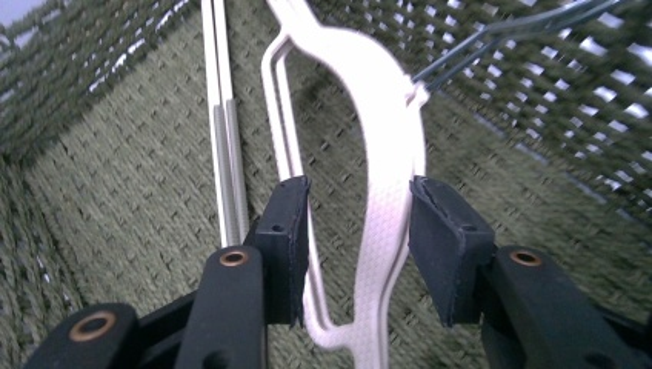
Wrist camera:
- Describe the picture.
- A dark two-fingered gripper is positioned around a curved white plastic piece inside a dark green woven basket, with thin pale strips and a bent metal piece nearby.
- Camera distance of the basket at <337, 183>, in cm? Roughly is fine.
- 20 centimeters
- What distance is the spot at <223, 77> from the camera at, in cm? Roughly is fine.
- 24 centimeters
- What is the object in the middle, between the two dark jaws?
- It is a curved white plastic piece that looks like part of a clothes hanger.
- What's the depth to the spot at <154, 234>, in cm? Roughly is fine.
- 22 centimeters
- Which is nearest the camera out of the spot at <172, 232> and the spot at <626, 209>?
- the spot at <626, 209>
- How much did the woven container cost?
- Can't tell from the photo.
